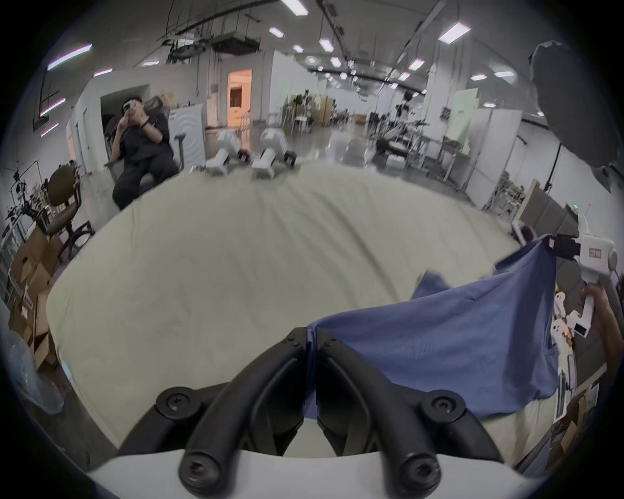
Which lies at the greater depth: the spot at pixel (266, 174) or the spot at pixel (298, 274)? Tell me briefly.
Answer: The spot at pixel (266, 174) is more distant.
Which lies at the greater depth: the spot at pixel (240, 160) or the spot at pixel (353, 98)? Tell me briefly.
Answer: The spot at pixel (353, 98) is more distant.
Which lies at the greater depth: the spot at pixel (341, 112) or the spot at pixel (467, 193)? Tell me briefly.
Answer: The spot at pixel (341, 112) is more distant.
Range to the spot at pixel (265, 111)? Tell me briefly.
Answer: Looks like 5.06 metres.
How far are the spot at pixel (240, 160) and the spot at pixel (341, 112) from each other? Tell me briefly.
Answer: Straight line: 6.60 metres.
